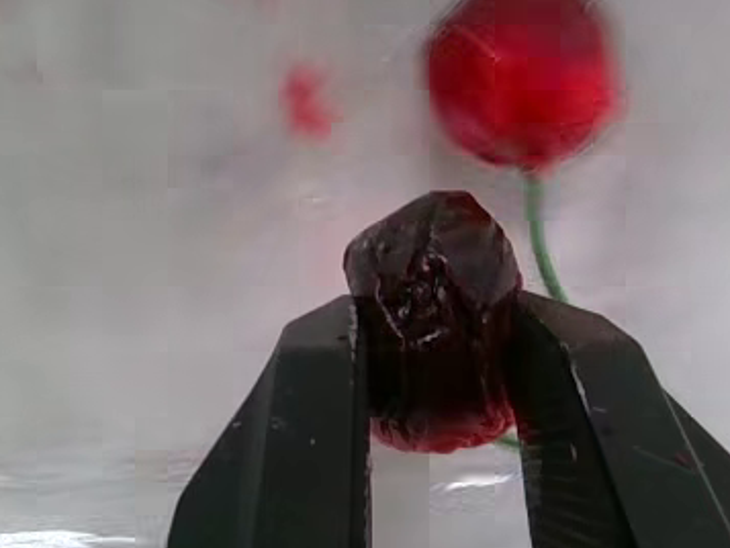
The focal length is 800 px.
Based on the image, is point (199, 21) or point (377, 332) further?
point (199, 21)

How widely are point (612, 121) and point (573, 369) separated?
0.076 m

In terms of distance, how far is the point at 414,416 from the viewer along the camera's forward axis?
9.2 cm

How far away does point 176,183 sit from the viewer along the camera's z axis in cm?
13.0

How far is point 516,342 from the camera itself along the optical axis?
0.306ft

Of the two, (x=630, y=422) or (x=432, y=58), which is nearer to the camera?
(x=630, y=422)

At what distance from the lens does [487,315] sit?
0.302 ft

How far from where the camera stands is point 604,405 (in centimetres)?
7.1

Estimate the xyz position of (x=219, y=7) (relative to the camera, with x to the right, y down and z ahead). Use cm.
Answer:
(-2.3, -4.3, 12.8)

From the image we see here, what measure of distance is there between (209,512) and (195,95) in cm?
8.1

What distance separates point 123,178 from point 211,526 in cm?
7.8

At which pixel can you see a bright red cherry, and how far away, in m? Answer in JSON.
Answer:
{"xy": [522, 68], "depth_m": 0.130}

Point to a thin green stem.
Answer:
[538, 244]

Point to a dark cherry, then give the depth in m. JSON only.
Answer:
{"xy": [426, 299], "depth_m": 0.091}

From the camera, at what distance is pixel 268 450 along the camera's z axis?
68 millimetres

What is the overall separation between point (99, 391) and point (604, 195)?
9.2 centimetres

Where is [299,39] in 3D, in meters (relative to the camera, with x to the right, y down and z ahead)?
(-0.011, -0.039, 0.131)

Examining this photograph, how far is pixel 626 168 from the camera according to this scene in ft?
0.461

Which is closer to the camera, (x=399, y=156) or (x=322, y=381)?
(x=322, y=381)

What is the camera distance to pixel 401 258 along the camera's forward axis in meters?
0.093
